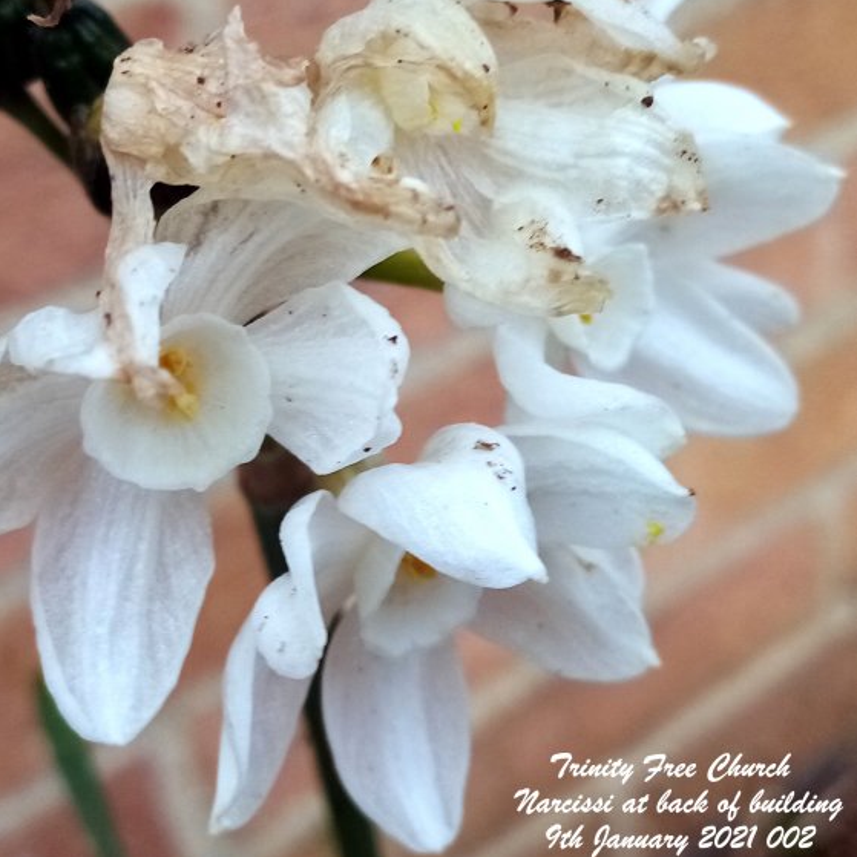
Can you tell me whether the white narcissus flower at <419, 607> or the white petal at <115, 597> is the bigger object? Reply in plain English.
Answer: By real-world size, the winner out of the white narcissus flower at <419, 607> and the white petal at <115, 597> is the white narcissus flower.
